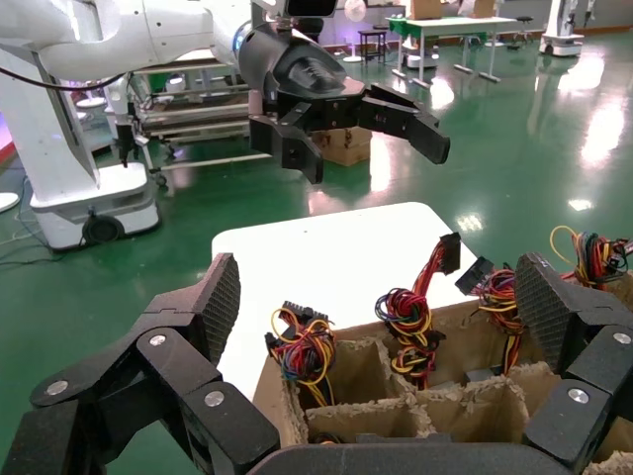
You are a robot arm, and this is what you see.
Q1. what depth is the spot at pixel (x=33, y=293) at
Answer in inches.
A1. 88.1 inches

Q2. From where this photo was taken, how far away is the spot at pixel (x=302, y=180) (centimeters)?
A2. 311.0 centimeters

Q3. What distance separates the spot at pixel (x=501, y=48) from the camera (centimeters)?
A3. 673.1 centimeters

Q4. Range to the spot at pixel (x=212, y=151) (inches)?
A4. 144.8 inches

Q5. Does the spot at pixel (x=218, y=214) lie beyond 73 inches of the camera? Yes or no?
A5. yes

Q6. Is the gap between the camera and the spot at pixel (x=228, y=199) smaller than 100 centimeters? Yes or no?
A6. no

